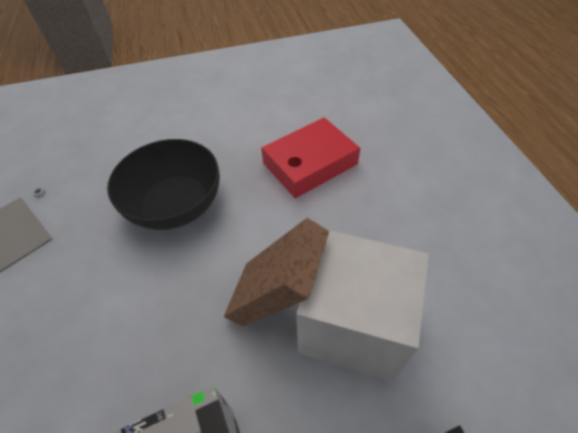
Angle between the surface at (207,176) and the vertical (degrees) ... 40°
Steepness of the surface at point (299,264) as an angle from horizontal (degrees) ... 32°
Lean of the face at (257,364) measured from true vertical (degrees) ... 90°
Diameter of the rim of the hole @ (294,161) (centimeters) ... 2 centimeters
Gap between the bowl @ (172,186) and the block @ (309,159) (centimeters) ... 7 centimeters
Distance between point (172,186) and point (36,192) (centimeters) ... 18 centimeters
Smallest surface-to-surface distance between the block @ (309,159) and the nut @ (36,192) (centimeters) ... 29 centimeters
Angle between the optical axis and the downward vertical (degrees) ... 37°
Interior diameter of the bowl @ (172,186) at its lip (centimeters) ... 13 centimeters
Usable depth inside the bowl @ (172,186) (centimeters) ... 4 centimeters
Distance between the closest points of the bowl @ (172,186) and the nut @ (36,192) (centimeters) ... 12 centimeters
